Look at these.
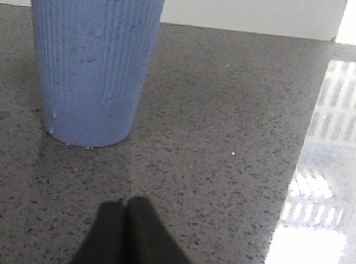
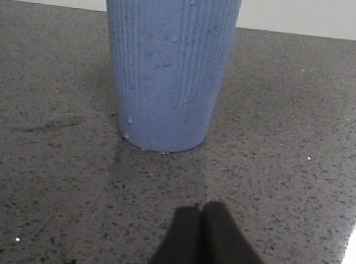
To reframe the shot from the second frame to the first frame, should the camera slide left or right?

right

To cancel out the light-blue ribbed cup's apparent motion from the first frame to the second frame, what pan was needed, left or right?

right

